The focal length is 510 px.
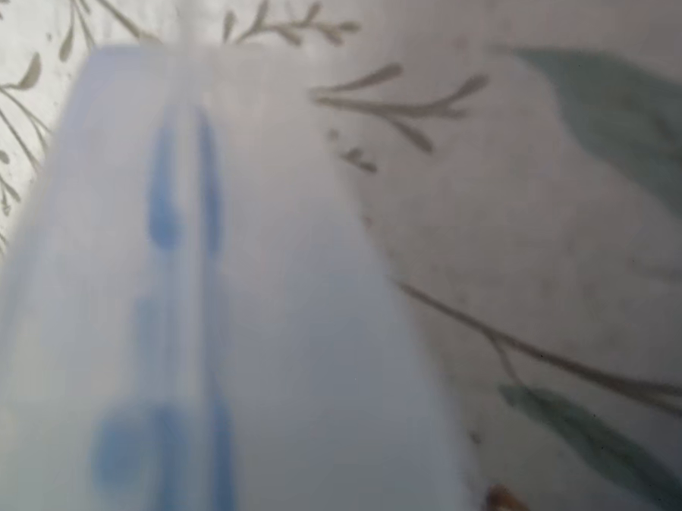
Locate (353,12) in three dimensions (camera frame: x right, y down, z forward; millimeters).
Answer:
(1, -29, 68)

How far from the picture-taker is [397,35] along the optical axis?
6.7 centimetres

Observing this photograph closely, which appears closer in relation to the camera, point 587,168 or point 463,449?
point 587,168

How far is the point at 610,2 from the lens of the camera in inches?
2.38

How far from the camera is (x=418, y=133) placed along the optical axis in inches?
2.83

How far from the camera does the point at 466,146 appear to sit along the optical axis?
0.071 m

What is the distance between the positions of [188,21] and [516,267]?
57 millimetres

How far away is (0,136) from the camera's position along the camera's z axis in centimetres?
10.2

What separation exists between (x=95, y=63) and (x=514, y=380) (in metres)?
0.082

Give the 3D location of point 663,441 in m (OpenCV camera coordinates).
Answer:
(0.037, 0.021, 0.078)

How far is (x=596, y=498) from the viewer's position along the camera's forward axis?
85mm

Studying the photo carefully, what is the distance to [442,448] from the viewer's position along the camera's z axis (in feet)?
0.292

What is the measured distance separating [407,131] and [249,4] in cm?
2.8

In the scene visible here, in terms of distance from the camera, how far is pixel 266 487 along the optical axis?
79 mm

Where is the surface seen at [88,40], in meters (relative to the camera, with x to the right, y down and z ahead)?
(-0.045, -0.037, 0.082)

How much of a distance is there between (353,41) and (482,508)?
69 millimetres

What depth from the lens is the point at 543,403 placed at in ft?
0.268

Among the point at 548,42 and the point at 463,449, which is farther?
the point at 463,449

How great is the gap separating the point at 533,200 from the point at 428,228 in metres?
0.013
